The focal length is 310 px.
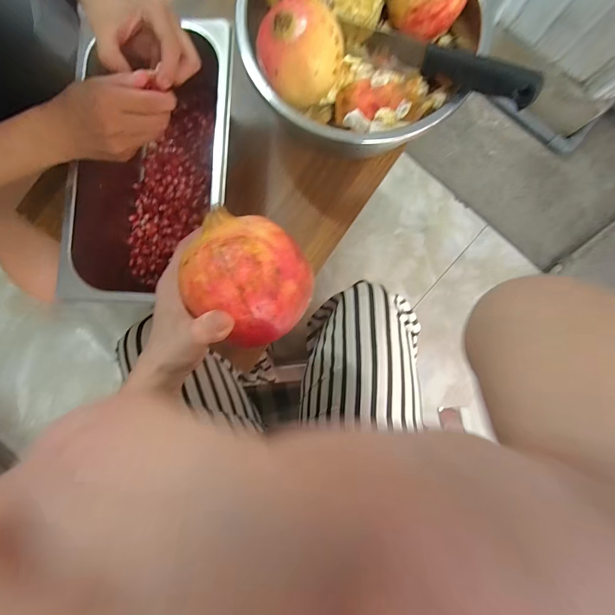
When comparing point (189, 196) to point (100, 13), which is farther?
point (189, 196)

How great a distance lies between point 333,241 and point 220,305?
0.264 metres

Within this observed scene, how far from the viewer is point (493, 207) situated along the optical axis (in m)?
0.917

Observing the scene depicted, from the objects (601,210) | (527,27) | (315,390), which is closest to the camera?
(315,390)

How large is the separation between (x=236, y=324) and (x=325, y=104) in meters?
0.307

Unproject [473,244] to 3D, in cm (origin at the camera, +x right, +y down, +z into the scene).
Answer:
(47.4, -18.1, 89.8)

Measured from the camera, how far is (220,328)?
20.8 centimetres

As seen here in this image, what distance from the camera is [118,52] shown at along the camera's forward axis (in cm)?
28.9

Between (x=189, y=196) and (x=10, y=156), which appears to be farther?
(x=189, y=196)

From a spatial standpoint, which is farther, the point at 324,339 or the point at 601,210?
the point at 601,210

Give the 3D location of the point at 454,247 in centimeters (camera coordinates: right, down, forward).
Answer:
(42.1, -17.4, 90.2)

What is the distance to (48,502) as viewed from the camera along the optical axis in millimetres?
496

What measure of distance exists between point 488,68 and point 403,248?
0.601 m

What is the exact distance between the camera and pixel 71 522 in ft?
1.674

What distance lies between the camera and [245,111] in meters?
0.437

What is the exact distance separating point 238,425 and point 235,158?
0.395 metres

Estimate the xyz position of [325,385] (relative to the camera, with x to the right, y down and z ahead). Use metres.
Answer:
(0.028, 0.118, 0.478)

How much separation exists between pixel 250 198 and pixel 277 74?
0.155 m

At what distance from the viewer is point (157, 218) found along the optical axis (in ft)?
1.374

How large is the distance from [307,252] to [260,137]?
0.582 feet

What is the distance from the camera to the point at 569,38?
73.3cm

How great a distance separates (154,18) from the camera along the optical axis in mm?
281

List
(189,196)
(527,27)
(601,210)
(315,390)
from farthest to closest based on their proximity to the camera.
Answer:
(601,210) > (527,27) > (315,390) > (189,196)
